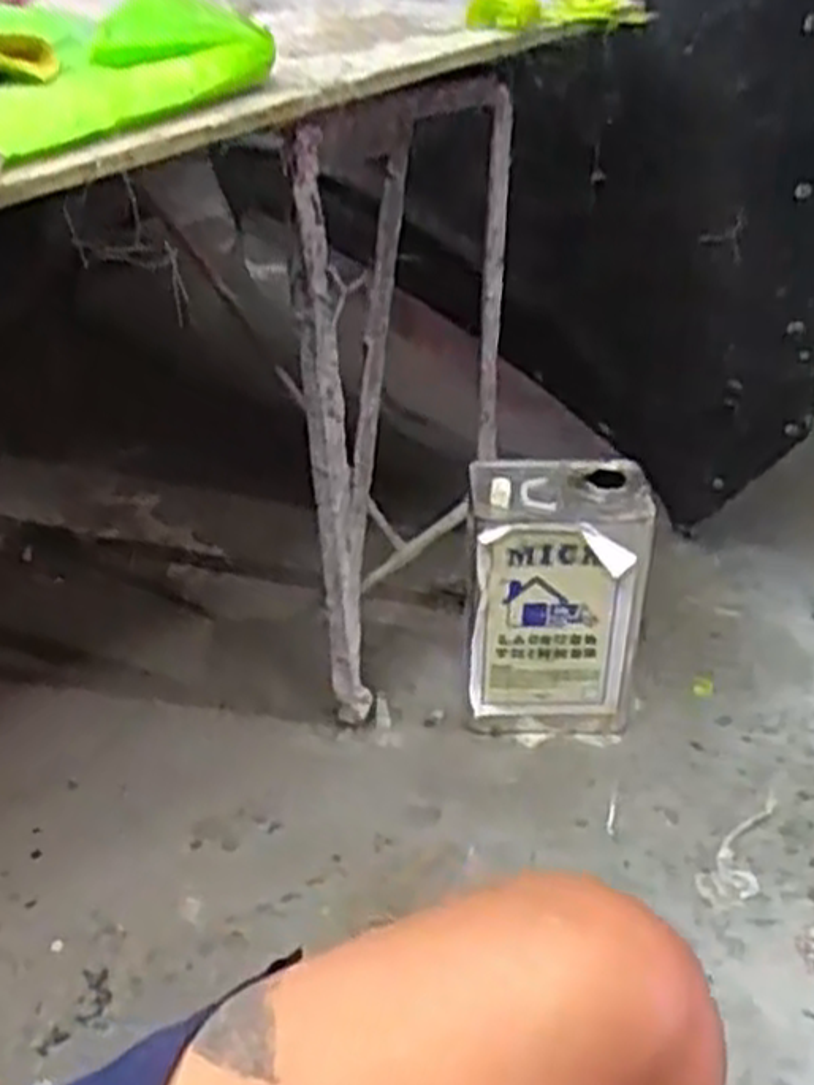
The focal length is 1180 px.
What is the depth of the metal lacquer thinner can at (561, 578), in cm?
109.4
